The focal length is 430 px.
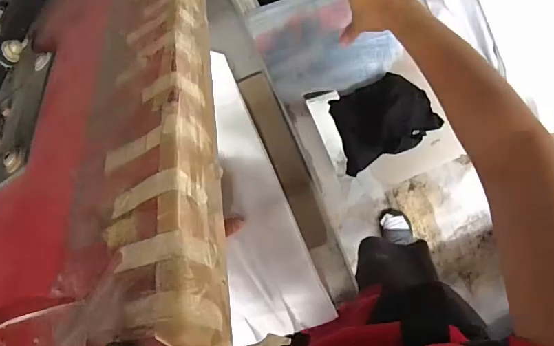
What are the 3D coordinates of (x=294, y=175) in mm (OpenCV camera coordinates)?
(21, 3, 513)

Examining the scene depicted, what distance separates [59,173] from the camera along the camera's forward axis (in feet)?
0.759

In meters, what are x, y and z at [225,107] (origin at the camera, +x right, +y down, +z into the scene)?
(-0.062, -0.080, 0.520)

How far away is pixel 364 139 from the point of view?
0.584 meters

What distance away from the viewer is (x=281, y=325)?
0.548 meters

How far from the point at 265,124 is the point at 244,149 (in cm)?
4.0

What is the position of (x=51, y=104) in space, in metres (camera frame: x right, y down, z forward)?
(-0.164, -0.052, 0.278)

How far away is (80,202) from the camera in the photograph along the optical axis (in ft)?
0.678

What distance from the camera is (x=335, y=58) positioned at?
604 mm

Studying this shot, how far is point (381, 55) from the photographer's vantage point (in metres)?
0.592

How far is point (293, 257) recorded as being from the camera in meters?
0.527

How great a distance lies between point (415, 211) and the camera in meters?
1.345

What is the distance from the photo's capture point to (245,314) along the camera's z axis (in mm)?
556
